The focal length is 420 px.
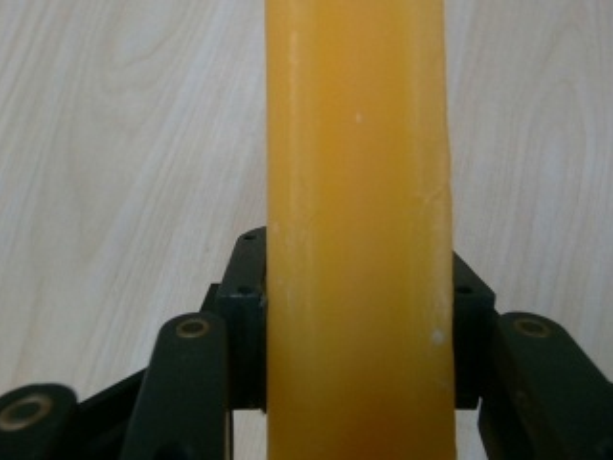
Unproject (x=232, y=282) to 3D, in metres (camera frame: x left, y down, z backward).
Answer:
(0.015, 0.011, -0.083)

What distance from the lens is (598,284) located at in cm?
17.4

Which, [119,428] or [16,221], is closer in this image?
[119,428]

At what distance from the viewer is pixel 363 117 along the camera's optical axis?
2.79 inches

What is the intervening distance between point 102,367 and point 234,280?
0.365 feet

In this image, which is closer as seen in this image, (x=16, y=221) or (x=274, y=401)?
(x=274, y=401)

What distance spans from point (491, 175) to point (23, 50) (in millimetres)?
219

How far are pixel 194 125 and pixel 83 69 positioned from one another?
2.30 inches

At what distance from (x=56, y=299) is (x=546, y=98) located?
0.758 feet

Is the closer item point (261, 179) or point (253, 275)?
point (253, 275)

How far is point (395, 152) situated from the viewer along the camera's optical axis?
71mm

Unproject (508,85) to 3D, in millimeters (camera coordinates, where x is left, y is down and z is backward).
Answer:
(-93, -67, -192)

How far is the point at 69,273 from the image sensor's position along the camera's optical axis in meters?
0.169

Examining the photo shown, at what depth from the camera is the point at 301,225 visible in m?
0.072

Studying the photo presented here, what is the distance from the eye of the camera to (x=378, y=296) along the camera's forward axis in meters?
0.070

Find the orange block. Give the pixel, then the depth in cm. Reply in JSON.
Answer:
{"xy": [359, 230], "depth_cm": 7.0}

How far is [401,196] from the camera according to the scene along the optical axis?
0.071 meters

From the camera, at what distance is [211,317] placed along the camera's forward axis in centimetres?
7.6
